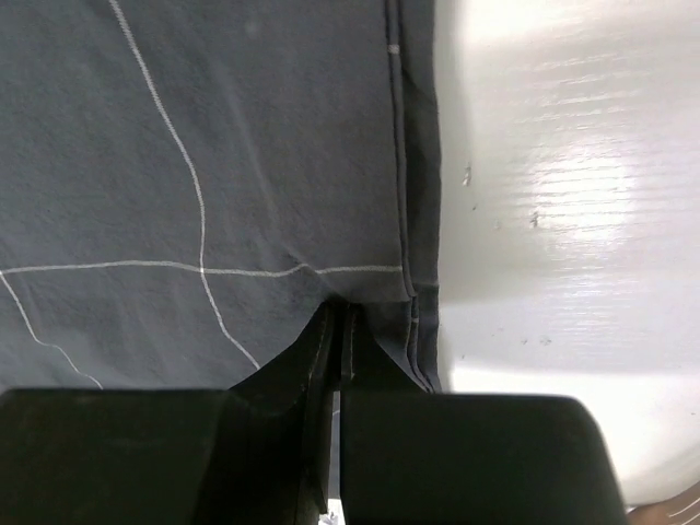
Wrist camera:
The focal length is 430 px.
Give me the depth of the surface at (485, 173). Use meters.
0.108
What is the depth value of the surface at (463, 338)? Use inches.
5.6
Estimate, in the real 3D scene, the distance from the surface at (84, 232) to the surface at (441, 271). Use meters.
0.118
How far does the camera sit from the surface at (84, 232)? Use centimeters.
14.3
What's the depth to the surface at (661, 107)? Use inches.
3.6
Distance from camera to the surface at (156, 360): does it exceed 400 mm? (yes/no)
no
